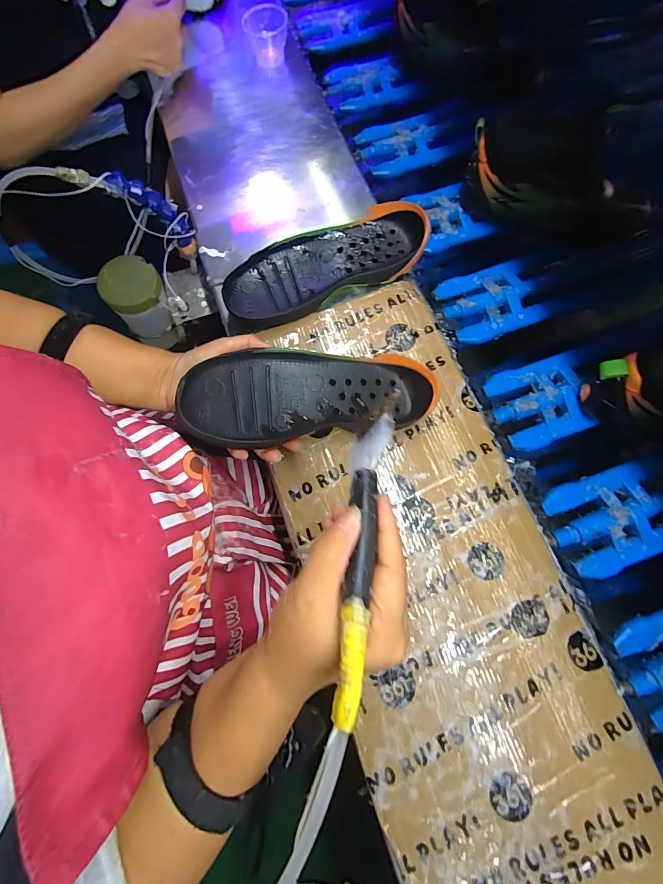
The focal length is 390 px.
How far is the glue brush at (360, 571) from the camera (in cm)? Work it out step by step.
Edges: (378, 415), (338, 731)
Physical size across the line of sight ≈ 17.6 cm
Apparent size = √((378 − 338)² + (731 − 415)²) = 319 px
Depth = focal length × physical size / apparent size = 390 × 17.6 / 319 = 21.5 cm
